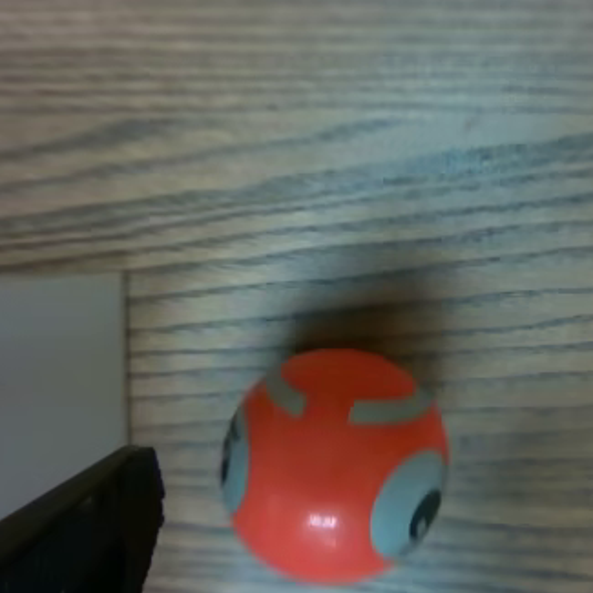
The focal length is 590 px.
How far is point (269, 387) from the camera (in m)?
0.144
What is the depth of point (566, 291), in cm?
18.5
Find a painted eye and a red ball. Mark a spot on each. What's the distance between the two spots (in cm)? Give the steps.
Painted eye: at (405, 508), depth ≈ 13.3 cm
Red ball: at (336, 440), depth ≈ 13.1 cm
Offset in the image plane ≈ 2.2 cm
Depth offset = 13.3 - 13.1 = 0.2 cm
Distance = sqrt(offset in the image plane^2 + depth offset^2) = sqrt(2.2^2 + 0.2^2) = 2.2 cm
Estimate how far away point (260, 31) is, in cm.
18.7
